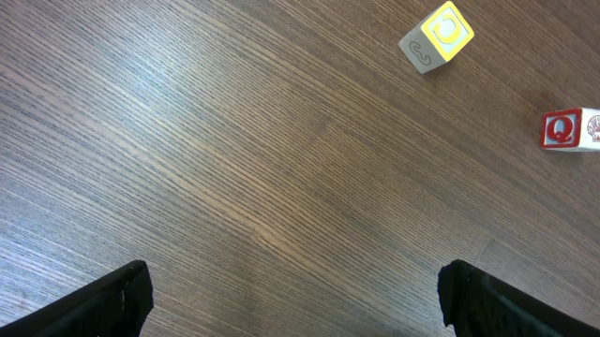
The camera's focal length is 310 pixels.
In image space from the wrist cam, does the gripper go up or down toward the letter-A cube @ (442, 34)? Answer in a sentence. From the wrist cam's viewpoint, getting the tool on the letter-A cube @ (442, 34) means going up.
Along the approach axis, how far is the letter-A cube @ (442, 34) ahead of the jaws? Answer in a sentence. In the pointing direction, the distance still to close between the jaws and the letter-A cube @ (442, 34) is 14.7 cm.
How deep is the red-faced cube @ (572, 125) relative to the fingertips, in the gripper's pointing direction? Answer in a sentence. In the pointing direction, the distance still to close between the jaws and the red-faced cube @ (572, 125) is 14.9 cm.
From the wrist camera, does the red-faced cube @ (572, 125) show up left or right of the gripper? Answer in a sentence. For alignment with the red-faced cube @ (572, 125), the direction of travel is right.
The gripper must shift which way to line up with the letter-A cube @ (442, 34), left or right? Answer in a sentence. Relative to the end effector, the letter-A cube @ (442, 34) falls on the right.
